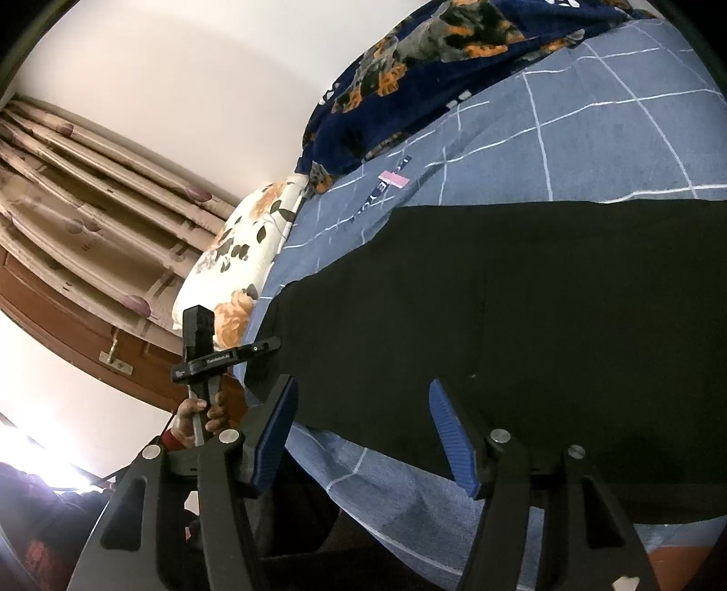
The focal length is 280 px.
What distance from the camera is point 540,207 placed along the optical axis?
6.04 inches

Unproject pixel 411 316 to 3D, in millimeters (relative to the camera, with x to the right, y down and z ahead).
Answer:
(38, 6, 216)

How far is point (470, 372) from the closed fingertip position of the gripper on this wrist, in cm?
7.1

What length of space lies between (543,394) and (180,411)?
1.474 feet

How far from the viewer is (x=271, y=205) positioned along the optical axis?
768mm

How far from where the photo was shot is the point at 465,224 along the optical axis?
20.6cm

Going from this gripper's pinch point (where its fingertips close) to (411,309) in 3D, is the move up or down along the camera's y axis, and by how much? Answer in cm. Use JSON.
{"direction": "up", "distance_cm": 3.6}

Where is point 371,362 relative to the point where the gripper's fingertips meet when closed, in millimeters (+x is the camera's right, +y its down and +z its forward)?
(6, 7, 100)

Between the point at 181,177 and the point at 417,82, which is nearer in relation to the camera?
the point at 417,82

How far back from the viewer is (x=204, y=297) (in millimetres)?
752

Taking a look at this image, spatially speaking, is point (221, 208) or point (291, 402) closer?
point (291, 402)

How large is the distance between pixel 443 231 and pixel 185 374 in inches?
14.55

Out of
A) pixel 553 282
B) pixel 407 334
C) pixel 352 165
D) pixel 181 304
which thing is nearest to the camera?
pixel 553 282

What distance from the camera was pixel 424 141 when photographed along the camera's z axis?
35.5 cm

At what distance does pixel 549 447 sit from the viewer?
0.100 meters

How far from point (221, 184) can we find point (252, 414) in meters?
1.215

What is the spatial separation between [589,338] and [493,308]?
0.216ft

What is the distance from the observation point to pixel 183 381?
33.5 cm

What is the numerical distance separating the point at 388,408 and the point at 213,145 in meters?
1.054

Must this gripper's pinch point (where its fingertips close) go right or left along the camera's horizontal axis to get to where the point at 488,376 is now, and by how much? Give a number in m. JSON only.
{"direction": "right", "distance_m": 0.072}

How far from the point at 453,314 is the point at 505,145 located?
18.9cm

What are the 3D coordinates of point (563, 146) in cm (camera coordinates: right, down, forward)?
(17.0, -13.8, 16.0)

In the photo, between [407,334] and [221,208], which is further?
[221,208]

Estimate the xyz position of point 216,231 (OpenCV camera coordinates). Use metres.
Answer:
(-0.604, -0.324, 1.020)

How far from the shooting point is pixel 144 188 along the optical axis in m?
0.805

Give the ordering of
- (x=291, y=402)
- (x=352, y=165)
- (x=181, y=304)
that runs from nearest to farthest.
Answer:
(x=291, y=402), (x=352, y=165), (x=181, y=304)

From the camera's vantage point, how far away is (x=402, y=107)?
365 millimetres
